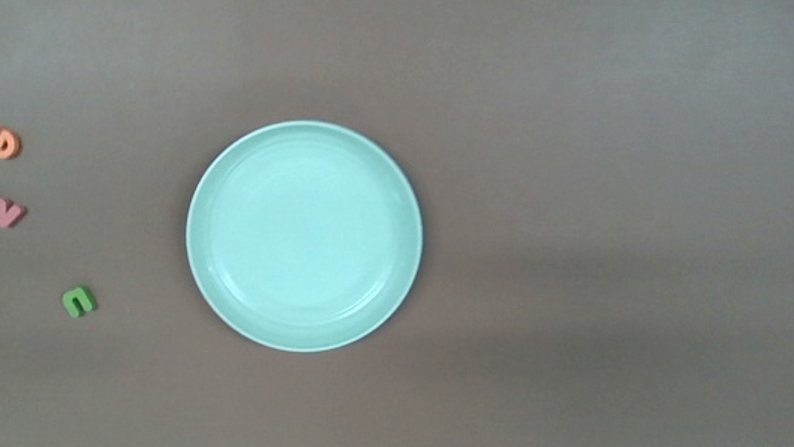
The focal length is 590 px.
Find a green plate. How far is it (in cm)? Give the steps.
Position in the image: (304, 237)
Endpoints: (186, 237), (423, 237)
Size in the image = 423 - 186 = 237 px
Real size: about 20.0 cm
Distance = focal length * real size / size in the image = 590 * 20.0 / 237 = 49.8 cm
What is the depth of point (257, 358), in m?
0.544
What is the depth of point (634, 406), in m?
0.548
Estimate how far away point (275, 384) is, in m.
0.549
